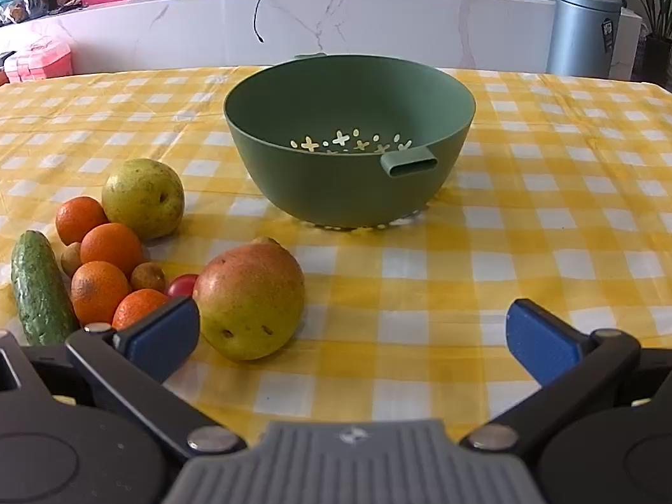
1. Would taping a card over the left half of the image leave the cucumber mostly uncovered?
no
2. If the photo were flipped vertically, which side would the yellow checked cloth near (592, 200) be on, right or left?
right
